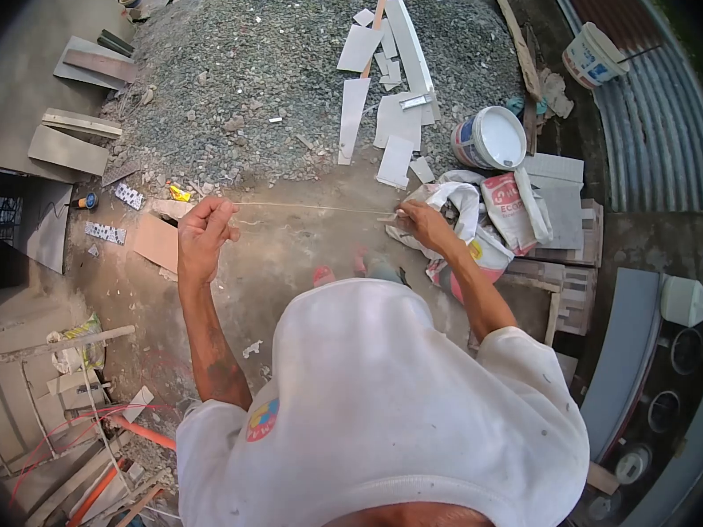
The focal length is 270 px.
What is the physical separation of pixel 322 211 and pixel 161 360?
134.3cm

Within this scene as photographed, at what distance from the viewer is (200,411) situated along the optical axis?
29.6 centimetres

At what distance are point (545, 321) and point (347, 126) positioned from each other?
1.449 m

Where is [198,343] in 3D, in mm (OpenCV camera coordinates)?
(-209, 109, 320)

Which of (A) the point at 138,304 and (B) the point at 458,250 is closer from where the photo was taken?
(B) the point at 458,250

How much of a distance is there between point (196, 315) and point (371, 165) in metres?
1.298

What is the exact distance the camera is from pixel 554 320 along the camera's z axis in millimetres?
1076

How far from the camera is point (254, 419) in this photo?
234 millimetres

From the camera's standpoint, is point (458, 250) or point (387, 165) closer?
point (458, 250)

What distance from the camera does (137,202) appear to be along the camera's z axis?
118.6 centimetres

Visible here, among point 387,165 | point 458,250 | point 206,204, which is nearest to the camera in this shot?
point 206,204

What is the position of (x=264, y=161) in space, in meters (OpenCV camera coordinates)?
(-0.454, -0.536, 1.311)

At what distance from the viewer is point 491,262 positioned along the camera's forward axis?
1170mm

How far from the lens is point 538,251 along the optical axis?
4.036 ft

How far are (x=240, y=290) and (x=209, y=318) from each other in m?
1.107

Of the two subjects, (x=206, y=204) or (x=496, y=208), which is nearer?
(x=206, y=204)

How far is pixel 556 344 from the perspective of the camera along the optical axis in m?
1.063

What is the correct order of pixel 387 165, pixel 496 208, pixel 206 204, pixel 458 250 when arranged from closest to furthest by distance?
pixel 206 204
pixel 458 250
pixel 496 208
pixel 387 165

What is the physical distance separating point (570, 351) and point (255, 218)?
182.6 centimetres

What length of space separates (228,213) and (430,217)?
1.146 feet

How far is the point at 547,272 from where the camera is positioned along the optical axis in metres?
1.163

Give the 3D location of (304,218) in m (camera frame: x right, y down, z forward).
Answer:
(-0.244, -0.230, 1.384)

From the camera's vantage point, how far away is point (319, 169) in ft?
4.517
